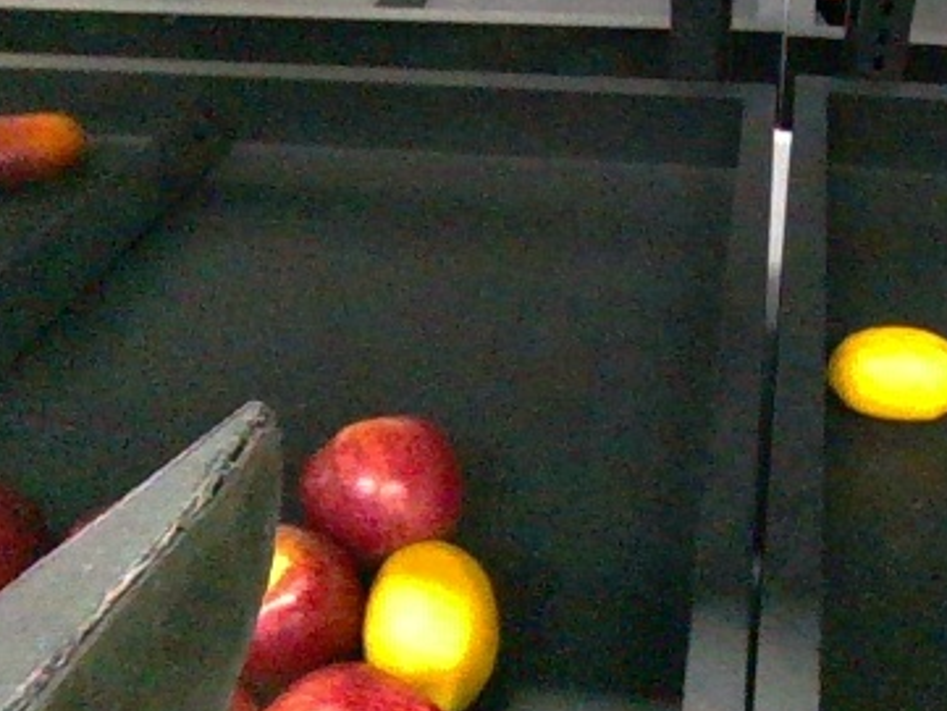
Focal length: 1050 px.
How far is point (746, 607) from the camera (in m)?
0.467
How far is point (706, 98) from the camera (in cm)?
86.9
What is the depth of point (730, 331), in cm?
63.3
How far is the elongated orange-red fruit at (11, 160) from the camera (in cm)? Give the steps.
Physical size ≈ 6.2 cm
Endpoints: (7, 117), (15, 188)
Size in pixels = √((15 - 7)² + (188 - 117)²) = 71 px
Depth = focal length × physical size / size in pixels = 1050 × 6.2 / 71 = 91.7 cm
